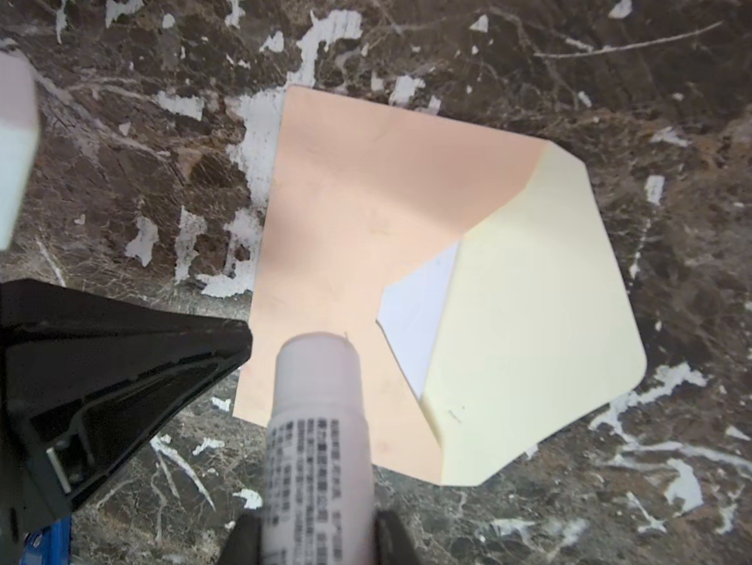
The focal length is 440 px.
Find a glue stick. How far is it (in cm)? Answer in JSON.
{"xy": [311, 396], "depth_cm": 10.3}
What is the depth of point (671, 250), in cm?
18.5
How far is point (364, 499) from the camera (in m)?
0.091
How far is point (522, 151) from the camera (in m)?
0.182
